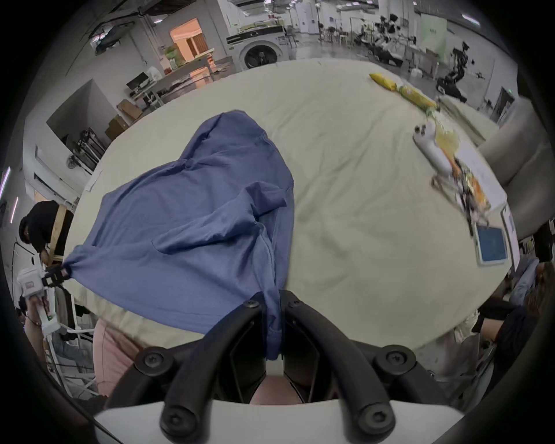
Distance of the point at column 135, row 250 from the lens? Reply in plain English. The point at column 135, row 250 lies at roughly 18.7cm from the camera.
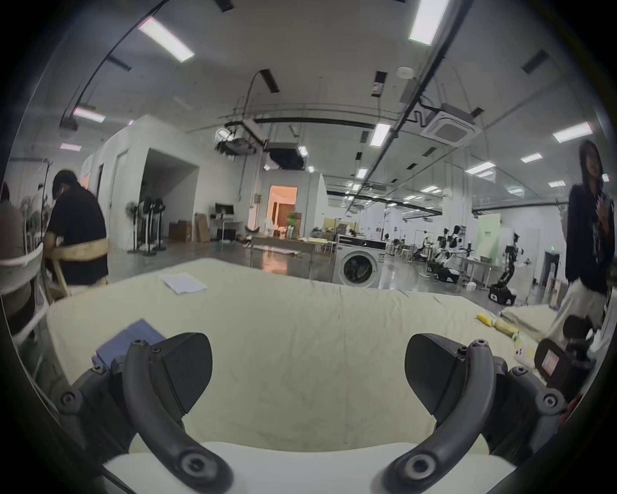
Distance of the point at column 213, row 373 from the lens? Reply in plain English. The point at column 213, row 373 lies at roughly 30.0cm from the camera.
